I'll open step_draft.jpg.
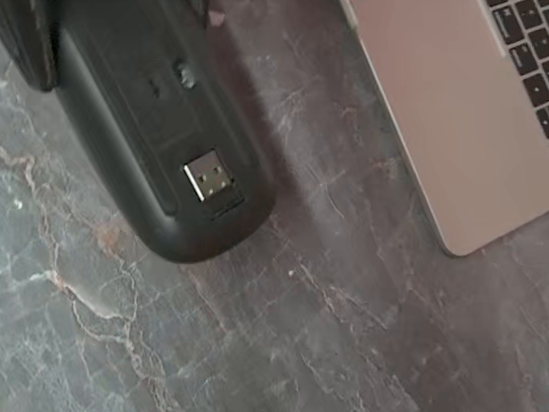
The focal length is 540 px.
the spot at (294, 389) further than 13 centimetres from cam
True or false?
true

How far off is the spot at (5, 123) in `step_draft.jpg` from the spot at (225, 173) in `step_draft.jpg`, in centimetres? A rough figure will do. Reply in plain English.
Straight line: 12 centimetres.

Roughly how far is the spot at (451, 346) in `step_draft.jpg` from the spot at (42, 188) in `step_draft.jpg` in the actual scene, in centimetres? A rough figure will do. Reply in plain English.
About 21 centimetres apart.

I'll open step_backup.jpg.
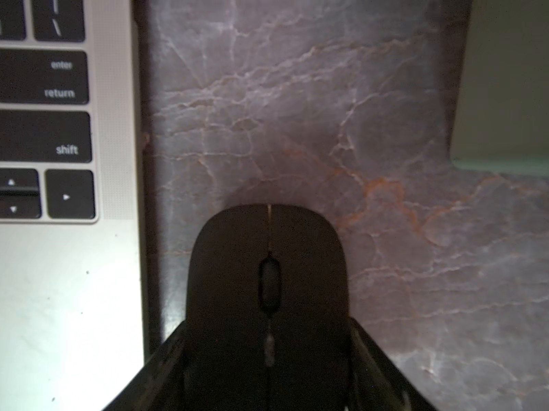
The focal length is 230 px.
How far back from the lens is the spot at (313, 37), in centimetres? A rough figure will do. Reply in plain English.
Its depth is about 9 centimetres.

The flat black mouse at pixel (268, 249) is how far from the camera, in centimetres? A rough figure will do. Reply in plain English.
The flat black mouse at pixel (268, 249) sits about 8 centimetres away.

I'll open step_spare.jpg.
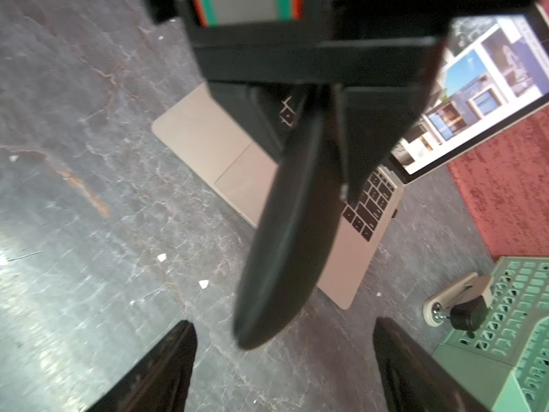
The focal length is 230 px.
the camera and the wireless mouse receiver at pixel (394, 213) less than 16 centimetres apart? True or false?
false

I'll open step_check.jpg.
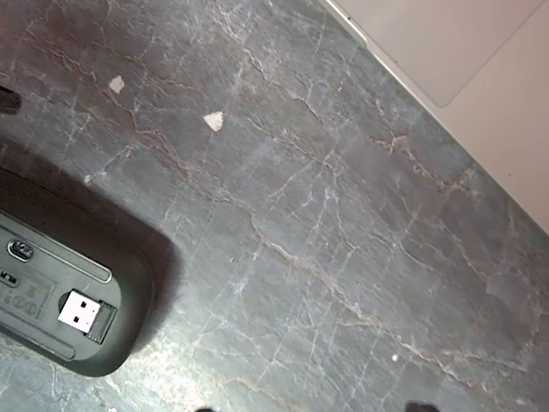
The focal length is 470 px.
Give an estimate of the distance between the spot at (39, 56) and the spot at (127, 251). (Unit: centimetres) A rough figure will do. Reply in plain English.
I'd say 10 centimetres.

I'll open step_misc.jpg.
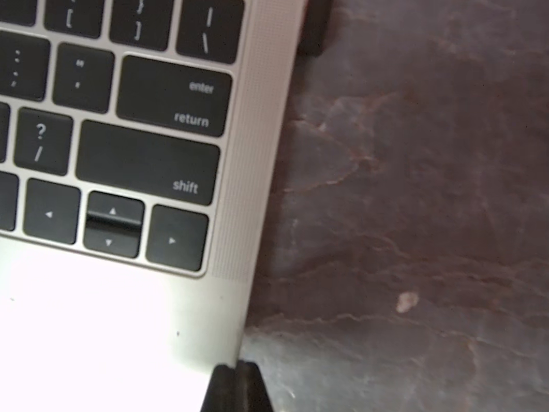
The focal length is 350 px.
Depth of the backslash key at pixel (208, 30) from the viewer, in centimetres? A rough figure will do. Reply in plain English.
It's 9 centimetres away.

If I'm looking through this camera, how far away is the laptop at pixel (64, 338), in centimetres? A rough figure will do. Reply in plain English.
The camera is 10 centimetres from the laptop at pixel (64, 338).

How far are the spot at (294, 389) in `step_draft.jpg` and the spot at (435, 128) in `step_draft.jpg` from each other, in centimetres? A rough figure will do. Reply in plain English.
Straight line: 15 centimetres.

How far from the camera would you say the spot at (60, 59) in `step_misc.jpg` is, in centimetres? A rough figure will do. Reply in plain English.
Its depth is about 8 centimetres.

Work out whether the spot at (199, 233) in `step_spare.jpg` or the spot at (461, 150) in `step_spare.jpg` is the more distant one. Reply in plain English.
Farther: the spot at (461, 150) in `step_spare.jpg`

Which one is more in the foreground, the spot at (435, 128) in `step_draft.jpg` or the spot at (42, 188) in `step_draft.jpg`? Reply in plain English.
The spot at (42, 188) in `step_draft.jpg` is the nearer one.

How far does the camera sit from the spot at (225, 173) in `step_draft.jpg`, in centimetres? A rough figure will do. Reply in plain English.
Depth: 18 centimetres.

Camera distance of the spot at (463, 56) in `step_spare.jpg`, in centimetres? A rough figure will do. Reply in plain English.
About 25 centimetres from the camera.

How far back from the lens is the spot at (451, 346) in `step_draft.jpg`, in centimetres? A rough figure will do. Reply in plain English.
The spot at (451, 346) in `step_draft.jpg` sits about 29 centimetres away.

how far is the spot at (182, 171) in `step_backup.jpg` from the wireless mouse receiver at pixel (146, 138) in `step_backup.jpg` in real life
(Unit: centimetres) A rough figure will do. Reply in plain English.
Close to 2 centimetres.

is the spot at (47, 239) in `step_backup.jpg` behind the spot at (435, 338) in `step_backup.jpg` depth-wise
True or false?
false

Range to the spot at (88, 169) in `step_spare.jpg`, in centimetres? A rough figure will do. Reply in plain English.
The depth is 22 centimetres.

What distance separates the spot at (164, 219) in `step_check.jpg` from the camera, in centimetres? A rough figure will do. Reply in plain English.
I'd say 22 centimetres.

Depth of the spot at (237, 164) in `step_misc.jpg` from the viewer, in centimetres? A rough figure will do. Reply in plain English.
Estimated at 9 centimetres.

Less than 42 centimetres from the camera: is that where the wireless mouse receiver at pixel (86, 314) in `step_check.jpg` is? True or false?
true

